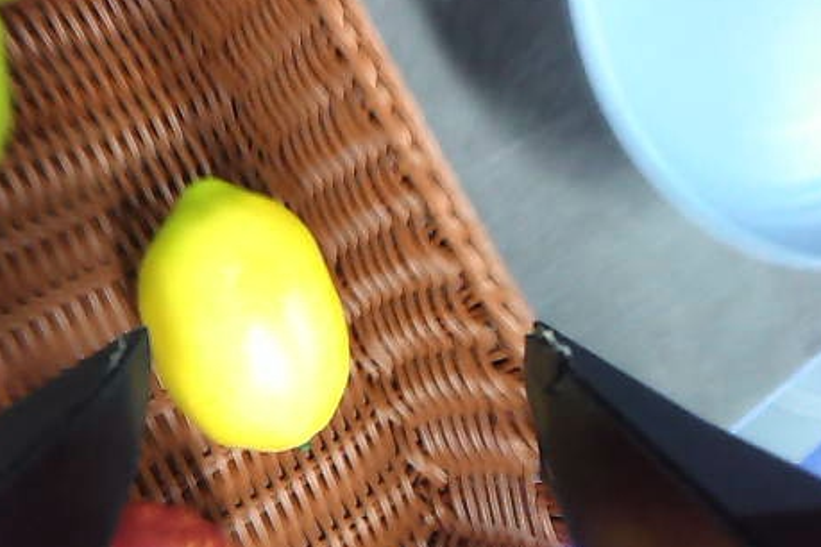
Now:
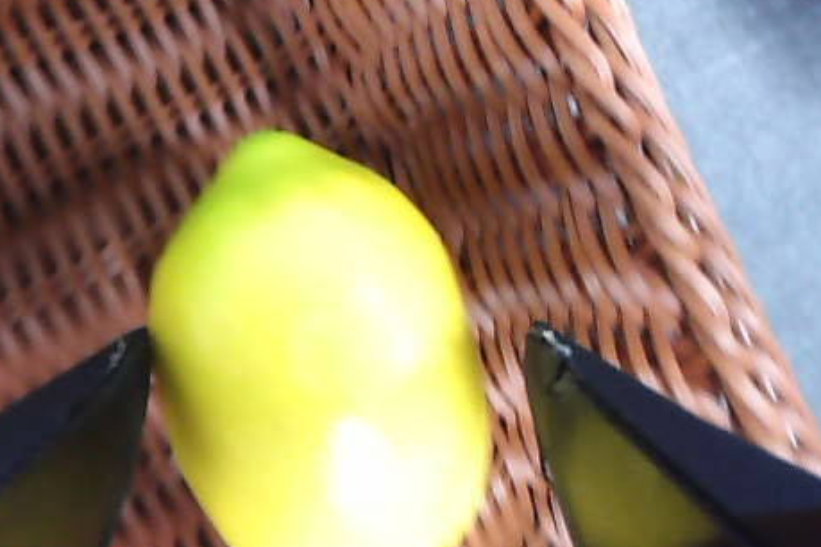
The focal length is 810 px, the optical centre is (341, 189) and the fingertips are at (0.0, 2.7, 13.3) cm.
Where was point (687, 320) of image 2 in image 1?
[465, 277]
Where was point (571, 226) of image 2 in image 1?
[399, 232]
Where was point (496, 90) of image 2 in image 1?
[350, 156]
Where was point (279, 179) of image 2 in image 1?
[215, 198]
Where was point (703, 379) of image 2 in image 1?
[478, 311]
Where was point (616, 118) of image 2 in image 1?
[414, 163]
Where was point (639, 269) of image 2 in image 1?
[437, 251]
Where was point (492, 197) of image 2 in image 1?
[352, 221]
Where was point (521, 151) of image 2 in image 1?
[367, 190]
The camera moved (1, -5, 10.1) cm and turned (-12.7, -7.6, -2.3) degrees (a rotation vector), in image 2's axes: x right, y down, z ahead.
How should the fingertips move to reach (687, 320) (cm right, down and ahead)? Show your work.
In image 1: (465, 277)
Lens distortion: small
Without the rotation = (465, 277) rotated by (12.7, 7.6, 2.3) degrees = (578, 104)
Shift in y = 104 - 320 = -216 px
Pixels from centre = 104 - 189 = -85 px
Depth = (focal length × move down - pixels from centre × move ahead) / shift = (810 × (-5) - (-85) × 10.1) / (-216) = (-4050 - (-858.5)) / (-216) = -3191.5 / (-216) = 14.8 cm
Right of the camera = (x - centre x) × depth / focal length = (687 - 341) × 14.8 / 810 = 6.3 cm
Down from the camera = (y - centre y) × depth / focal length = (320 - 189) × 14.8 / 810 = 2.4 cm
Offset = (right, down, depth) - fingertips = (6.3, 2.4, 14.8) - (0.0, 2.7, 13.3) = (6.3, -0.3, 1.5) cm
Between the fingers? no
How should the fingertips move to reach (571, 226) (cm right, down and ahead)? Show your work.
In image 1: (399, 232)
Lens distortion: small
Without the rotation = (399, 232) rotated by (12.7, 7.6, 2.3) degrees = (512, 55)
Shift in y = 55 - 226 = -171 px
Pixels from centre = 55 - 189 = -134 px
Depth = (focal length × move down - pixels from centre × move ahead) / shift = (810 × (-5) - (-134) × 10.1) / (-171) = (-4050 - (-1353.4)) / (-171) = -2696.6 / (-171) = 15.8 cm
Right of the camera = (x - centre x) × depth / focal length = (571 - 341) × 15.8 / 810 = 4.5 cm
Down from the camera = (y - centre y) × depth / focal length = (226 - 189) × 15.8 / 810 = 0.7 cm
Offset = (right, down, depth) - fingertips = (4.5, 0.7, 15.8) - (0.0, 2.7, 13.3) = (4.5, -2.0, 2.5) cm
Between the fingers? no
